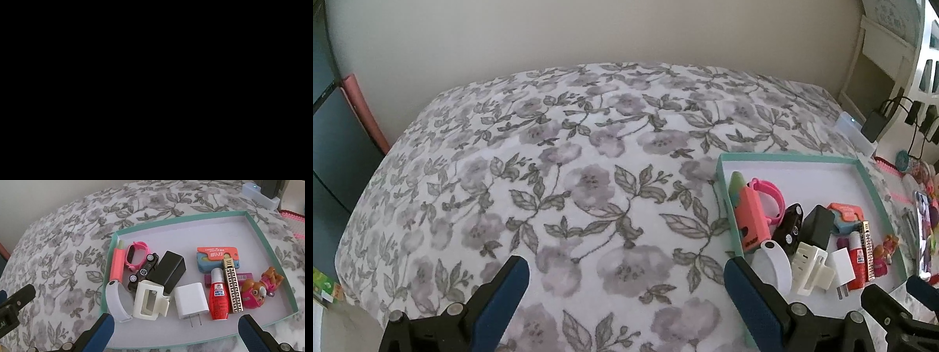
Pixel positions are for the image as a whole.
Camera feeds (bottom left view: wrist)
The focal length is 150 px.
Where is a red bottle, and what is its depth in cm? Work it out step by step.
Position in the image: (218, 299)
Edges: (208, 295), (228, 292)
Size in pixels = √((228 − 208)² + (295 − 292)²) = 20 px
Real size ≈ 2.7 cm
Depth = focal length × real size ÷ size in pixels = 150 × 2.7 ÷ 20 = 20.2 cm
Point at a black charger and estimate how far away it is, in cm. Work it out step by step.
Position in the image: (170, 271)
Edges: (159, 284), (180, 255)
Size in pixels = √((180 − 159)² + (284 − 255)²) = 36 px
Real size ≈ 5.1 cm
Depth = focal length × real size ÷ size in pixels = 150 × 5.1 ÷ 36 = 21.2 cm
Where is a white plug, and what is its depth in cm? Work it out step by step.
Position in the image: (191, 304)
Edges: (176, 308), (207, 302)
Size in pixels = √((207 − 176)² + (308 − 302)²) = 32 px
Real size ≈ 4.1 cm
Depth = focal length × real size ÷ size in pixels = 150 × 4.1 ÷ 32 = 19.2 cm
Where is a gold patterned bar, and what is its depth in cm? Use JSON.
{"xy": [232, 289], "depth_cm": 19.4}
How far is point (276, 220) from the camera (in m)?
0.301
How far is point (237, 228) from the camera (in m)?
0.290
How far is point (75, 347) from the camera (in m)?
0.062
